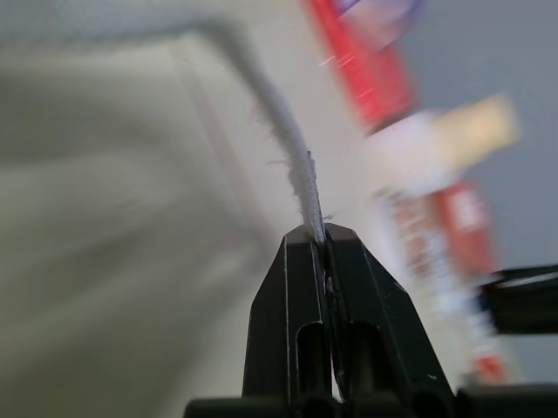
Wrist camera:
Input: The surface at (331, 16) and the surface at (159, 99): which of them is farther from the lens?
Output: The surface at (331, 16).
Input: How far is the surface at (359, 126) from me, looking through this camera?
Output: About 35.6 cm.
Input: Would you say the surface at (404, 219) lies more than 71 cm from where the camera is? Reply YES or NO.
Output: NO.
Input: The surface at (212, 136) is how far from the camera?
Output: About 16.6 cm.
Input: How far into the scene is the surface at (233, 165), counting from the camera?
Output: About 17.0 cm.
